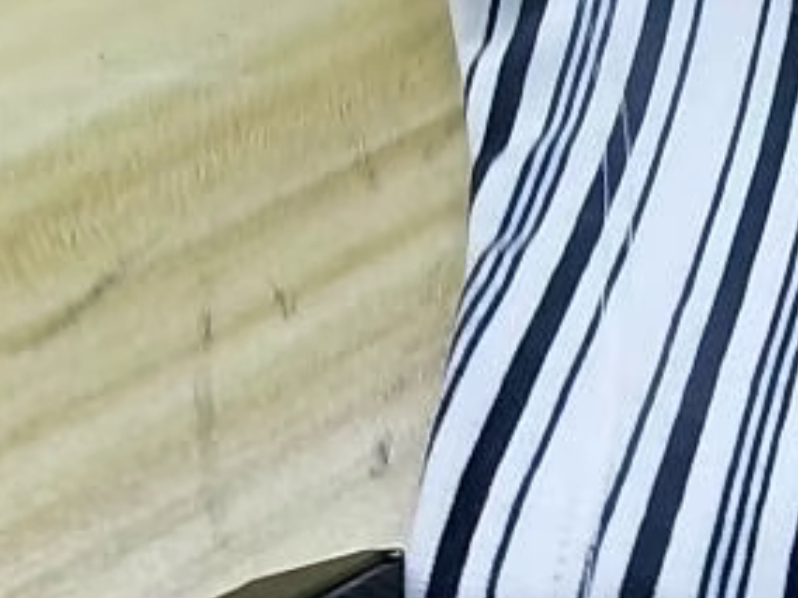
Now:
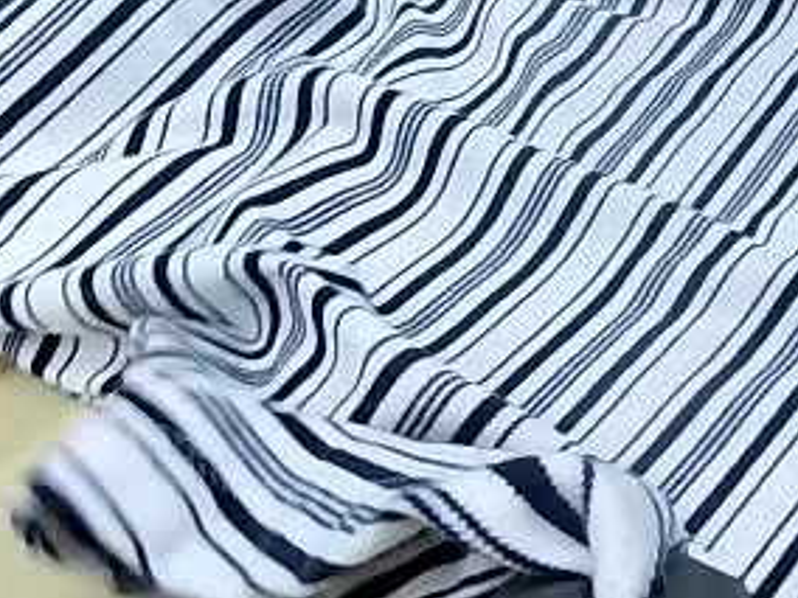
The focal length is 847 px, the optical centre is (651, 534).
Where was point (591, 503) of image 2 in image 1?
moved
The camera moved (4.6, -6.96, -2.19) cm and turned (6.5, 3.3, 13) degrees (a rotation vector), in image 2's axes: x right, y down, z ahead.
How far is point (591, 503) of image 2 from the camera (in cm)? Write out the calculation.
Match in image 1: it moved, so can't triangulate
Depth by eye ≈ 9.4 cm
